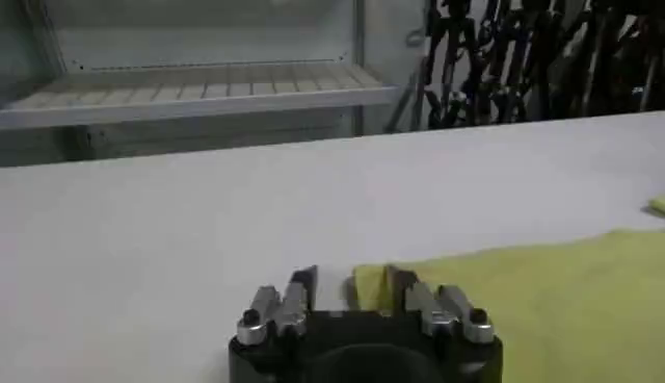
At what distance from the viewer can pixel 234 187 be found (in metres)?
0.338

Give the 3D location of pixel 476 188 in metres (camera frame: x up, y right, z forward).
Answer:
(0.007, 0.143, 0.341)

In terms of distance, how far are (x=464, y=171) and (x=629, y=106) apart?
113.7 centimetres

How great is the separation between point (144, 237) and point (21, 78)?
946 mm

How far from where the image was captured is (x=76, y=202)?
31.4 centimetres

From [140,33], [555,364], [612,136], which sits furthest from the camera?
[140,33]

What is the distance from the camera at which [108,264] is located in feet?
0.806

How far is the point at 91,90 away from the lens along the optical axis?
34.12 inches

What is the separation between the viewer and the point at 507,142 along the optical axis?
17.46 inches

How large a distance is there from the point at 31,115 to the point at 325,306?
84.8 centimetres

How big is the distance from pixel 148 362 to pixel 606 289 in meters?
0.284

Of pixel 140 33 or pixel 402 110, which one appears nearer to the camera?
pixel 402 110

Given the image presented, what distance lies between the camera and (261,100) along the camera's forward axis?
0.818 m

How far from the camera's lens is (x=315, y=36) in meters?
1.128

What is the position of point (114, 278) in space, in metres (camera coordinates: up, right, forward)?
(-0.057, -0.151, 0.235)

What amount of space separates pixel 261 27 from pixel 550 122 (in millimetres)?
900

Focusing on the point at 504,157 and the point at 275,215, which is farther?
the point at 504,157

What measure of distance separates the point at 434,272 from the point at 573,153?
0.303 m

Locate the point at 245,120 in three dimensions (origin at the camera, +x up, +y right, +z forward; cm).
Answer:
(26.1, -30.4, 118.6)

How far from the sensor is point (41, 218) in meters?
0.294

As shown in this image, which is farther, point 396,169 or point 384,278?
point 396,169

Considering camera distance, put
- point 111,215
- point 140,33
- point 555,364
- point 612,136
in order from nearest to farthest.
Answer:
1. point 555,364
2. point 111,215
3. point 612,136
4. point 140,33

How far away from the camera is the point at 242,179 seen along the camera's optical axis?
353mm
